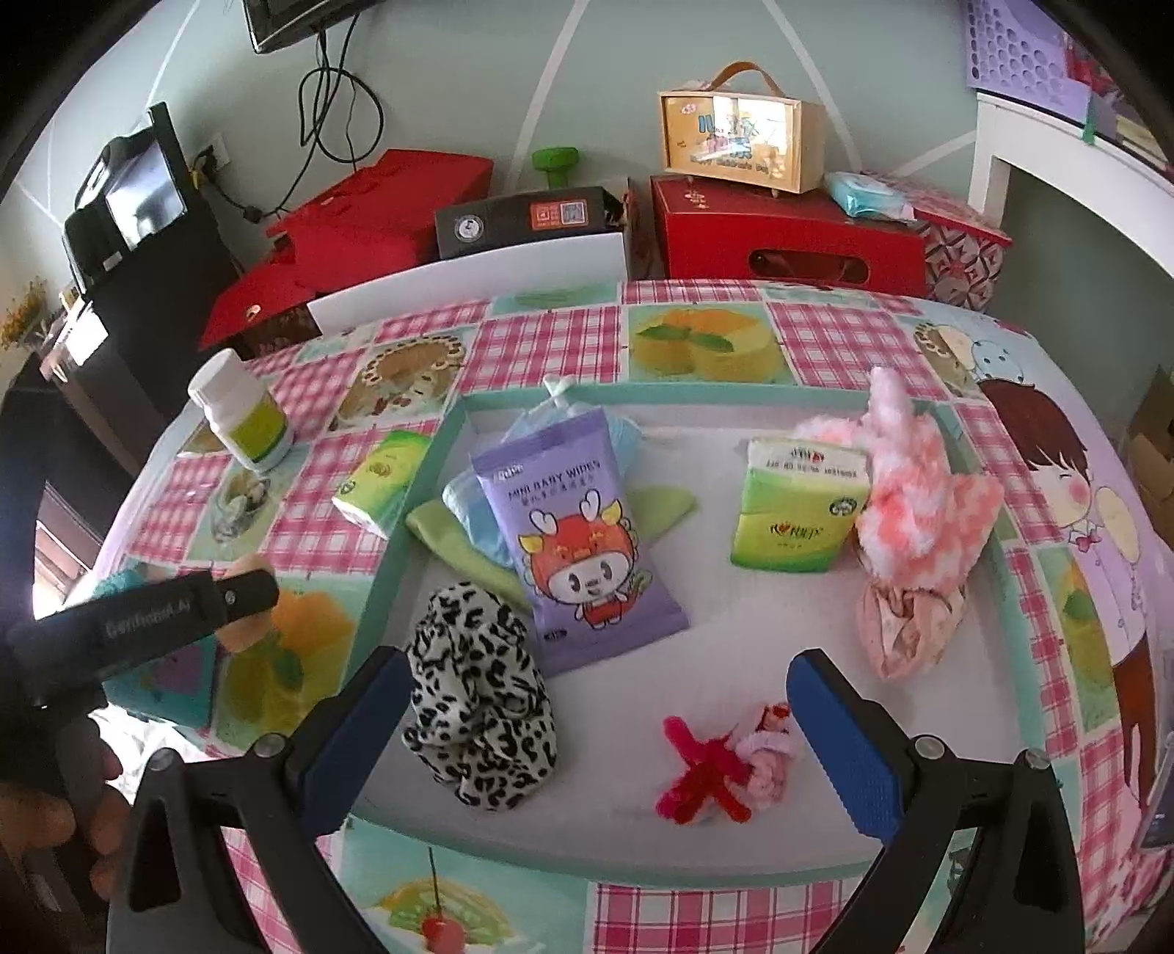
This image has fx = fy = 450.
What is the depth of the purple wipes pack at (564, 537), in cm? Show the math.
Real size ≈ 5.1 cm
Endpoints: (512, 556), (632, 513)
Size in the image = √((632 - 512)² + (556 - 513)²) = 127 px
Distance = focal length · real size / size in the image = 450 · 5.1 / 127 = 18.1 cm
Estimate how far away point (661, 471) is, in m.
0.237
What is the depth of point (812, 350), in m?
0.290
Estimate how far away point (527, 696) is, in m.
0.153
